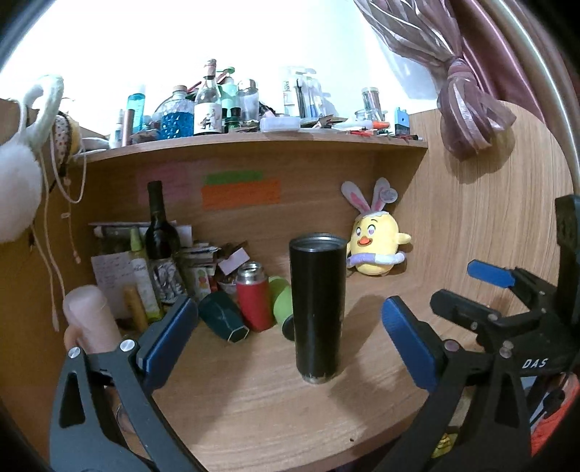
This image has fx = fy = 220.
<question>Is the distance from the camera to the surface at (468, 311) greater than the distance to the surface at (128, 316)? Write 1 for yes and 0 for no.</question>
<answer>0</answer>
<question>Depth of the surface at (203, 133) from the viewer, in inches?</question>
<answer>13.1 inches.</answer>
<question>The surface at (468, 311) to the surface at (293, 109), how far, in inches?</question>
<answer>22.1 inches.</answer>
